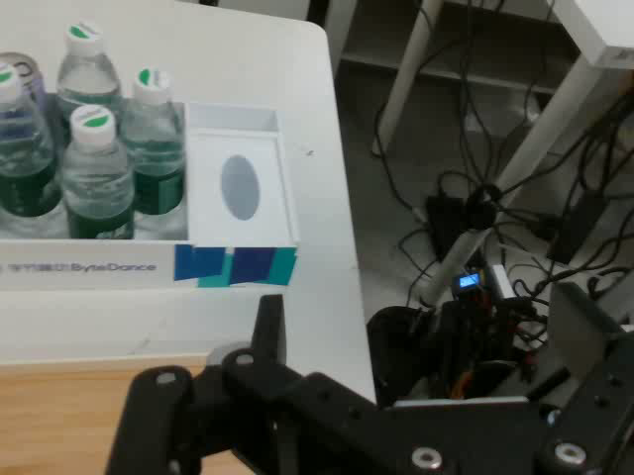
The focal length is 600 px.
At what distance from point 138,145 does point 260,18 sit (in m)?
0.470

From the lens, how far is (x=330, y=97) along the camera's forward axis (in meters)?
0.861

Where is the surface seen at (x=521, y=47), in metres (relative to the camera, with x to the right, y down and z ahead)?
(0.589, -0.547, 1.747)

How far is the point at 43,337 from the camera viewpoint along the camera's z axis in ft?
1.821

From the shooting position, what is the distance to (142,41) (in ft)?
2.749

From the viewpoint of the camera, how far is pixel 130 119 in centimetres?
53.6

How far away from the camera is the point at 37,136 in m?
0.526

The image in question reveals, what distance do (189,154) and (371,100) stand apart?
1.246 meters

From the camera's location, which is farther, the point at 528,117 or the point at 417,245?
the point at 528,117

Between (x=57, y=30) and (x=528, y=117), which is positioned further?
(x=528, y=117)

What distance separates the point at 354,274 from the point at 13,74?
388mm

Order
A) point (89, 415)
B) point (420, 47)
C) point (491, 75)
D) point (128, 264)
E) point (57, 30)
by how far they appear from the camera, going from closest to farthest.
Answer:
point (89, 415), point (128, 264), point (57, 30), point (420, 47), point (491, 75)

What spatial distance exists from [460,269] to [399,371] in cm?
27.6

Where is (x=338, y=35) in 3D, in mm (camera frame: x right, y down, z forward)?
(50, -490, 1459)

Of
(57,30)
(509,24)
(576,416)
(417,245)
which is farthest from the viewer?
(509,24)

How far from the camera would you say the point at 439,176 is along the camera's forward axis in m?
1.645

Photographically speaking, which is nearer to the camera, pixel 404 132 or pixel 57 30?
pixel 57 30

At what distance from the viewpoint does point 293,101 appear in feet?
2.752

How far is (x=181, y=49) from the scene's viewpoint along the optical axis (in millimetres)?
848

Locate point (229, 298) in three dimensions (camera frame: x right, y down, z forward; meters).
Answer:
(-0.092, 0.064, 0.624)

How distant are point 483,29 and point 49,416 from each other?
5.300 ft

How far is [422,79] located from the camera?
6.221 ft

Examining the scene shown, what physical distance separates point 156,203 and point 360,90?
1300 millimetres
